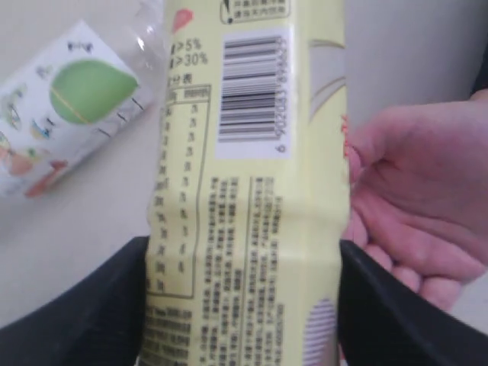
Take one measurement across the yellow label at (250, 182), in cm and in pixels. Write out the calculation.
Actual size ≈ 5.0 cm
Edge pixels: (157, 177), (349, 189)
Size in pixels = √((349 - 157)² + (189 - 177)²) = 192 px
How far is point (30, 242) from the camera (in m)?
0.276
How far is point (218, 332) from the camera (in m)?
0.086
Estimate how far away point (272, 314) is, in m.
0.086
